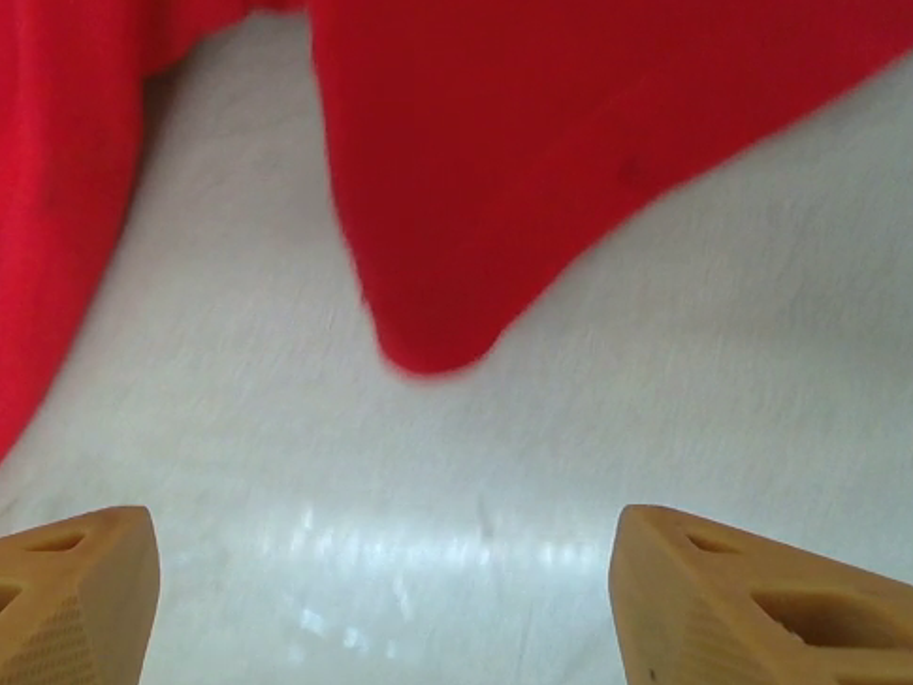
Operator: How much does the wrist need to advance for the fingertips to be even with the red cloth @ (x=565, y=15)? Answer in inches. Round it.
Robot: 2 in more.
Operator: In the left-right direction, how far is the red cloth @ (x=565, y=15) from the fingers? Answer in inches. Round it.
Robot: Estimate: 1 in right.
Operator: in the cam frame, jaws up or down toward the red cloth @ (x=565, y=15)
Robot: Should be up.
